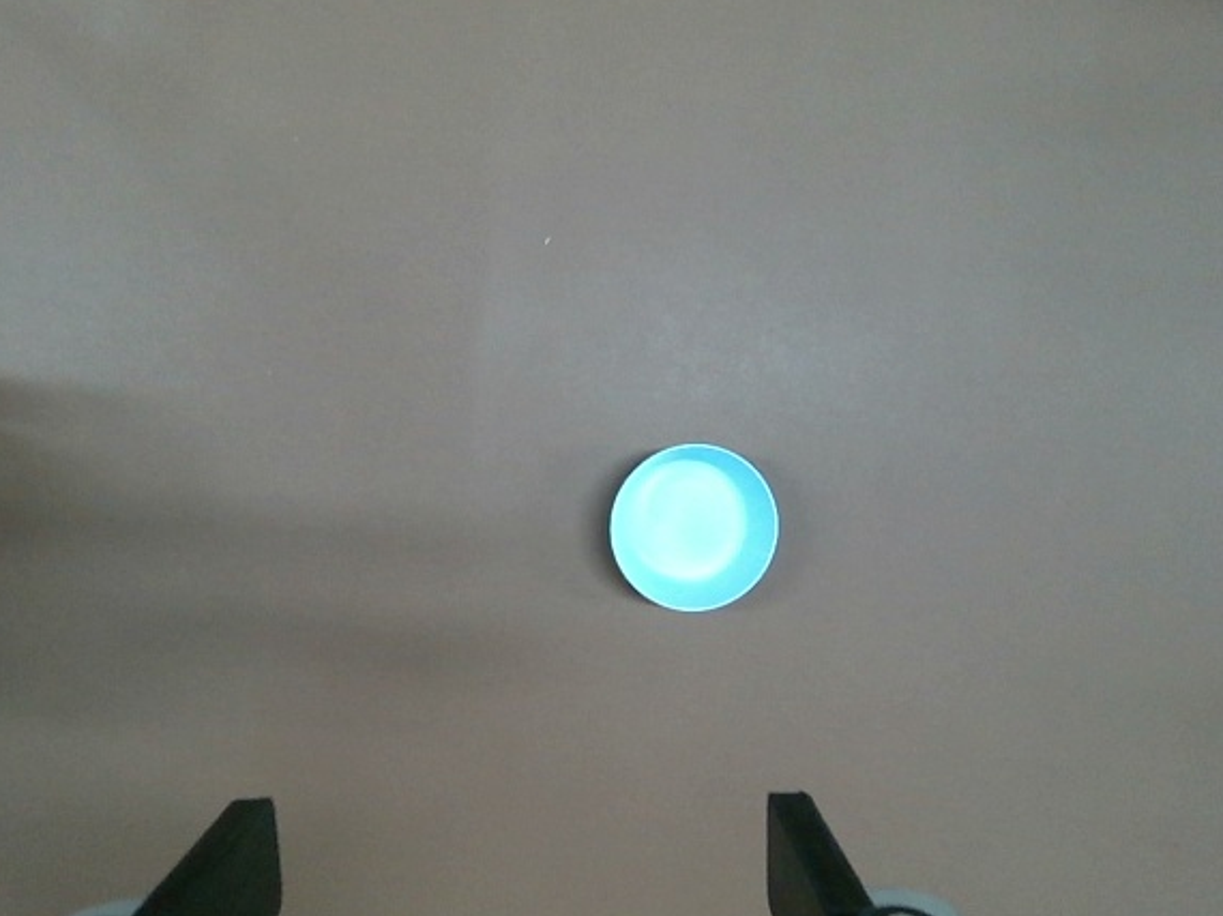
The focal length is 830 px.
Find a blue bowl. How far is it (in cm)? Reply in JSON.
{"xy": [694, 513], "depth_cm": 62.8}
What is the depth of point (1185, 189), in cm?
61.6
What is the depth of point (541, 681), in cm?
64.7
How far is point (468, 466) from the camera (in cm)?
62.9
